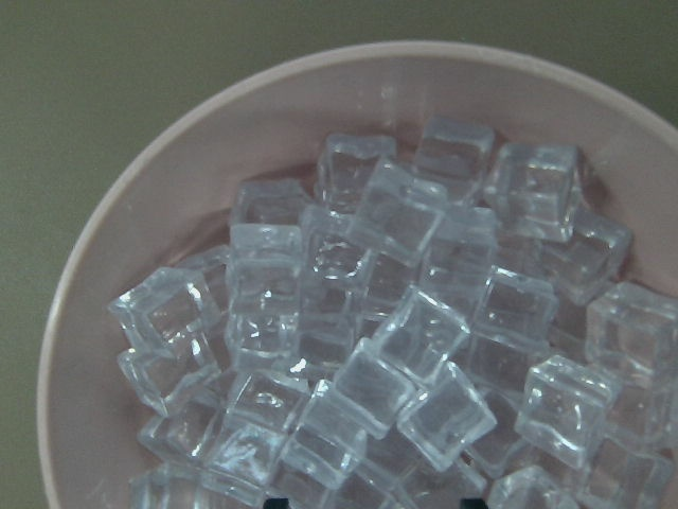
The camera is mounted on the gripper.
Determine whether the spot at x=590, y=380 is positioned at a distance of less than 100 millimeters from the camera. Reply YES or NO.
NO
From the camera, how far is the spot at x=641, y=360? (in millimetres)
approximately 145 millimeters
How far is the spot at x=158, y=380 from me, looking through this camera? (in millimetres)
approximately 158 millimeters
Say the depth of the spot at x=11, y=455. (in millimetres)
approximately 256 millimeters
How far into the scene is the spot at x=52, y=381, counting from the camera? (in millimetres)
approximately 140 millimeters
